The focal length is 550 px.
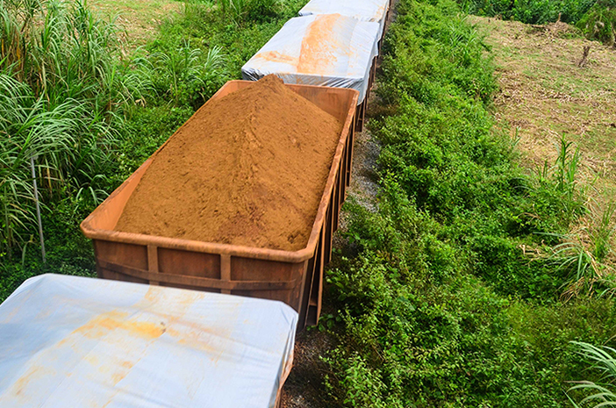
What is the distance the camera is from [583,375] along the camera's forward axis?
397cm

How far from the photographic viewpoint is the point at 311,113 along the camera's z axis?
5458 millimetres

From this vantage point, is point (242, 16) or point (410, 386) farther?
point (242, 16)

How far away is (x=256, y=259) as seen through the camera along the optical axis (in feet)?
10.4

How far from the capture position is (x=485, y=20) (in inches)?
691

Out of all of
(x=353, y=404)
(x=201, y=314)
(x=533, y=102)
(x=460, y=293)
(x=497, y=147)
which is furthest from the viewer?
(x=533, y=102)

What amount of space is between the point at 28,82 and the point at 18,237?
1.64m

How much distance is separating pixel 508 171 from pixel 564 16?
1654cm

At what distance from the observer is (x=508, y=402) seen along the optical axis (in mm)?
3677

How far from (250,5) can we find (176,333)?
1006 centimetres

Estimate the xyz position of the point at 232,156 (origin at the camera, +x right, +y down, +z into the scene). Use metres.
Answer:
(-0.56, -0.35, 4.05)

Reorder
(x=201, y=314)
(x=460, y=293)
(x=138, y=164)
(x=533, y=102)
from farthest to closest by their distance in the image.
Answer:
(x=533, y=102) → (x=138, y=164) → (x=460, y=293) → (x=201, y=314)

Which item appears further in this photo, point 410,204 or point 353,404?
point 410,204

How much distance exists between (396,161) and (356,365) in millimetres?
3303

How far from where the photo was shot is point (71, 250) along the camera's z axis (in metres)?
4.51

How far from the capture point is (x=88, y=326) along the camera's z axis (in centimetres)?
229

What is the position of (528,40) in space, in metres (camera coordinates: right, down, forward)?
(5.94, -4.42, 15.21)

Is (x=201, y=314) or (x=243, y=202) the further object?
(x=243, y=202)

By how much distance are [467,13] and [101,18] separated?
13.3 metres

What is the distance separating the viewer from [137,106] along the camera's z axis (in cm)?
647

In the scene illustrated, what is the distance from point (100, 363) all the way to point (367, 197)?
4577 mm

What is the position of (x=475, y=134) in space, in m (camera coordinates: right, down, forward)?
(2.22, -0.93, 7.53)

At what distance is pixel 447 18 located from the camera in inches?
535
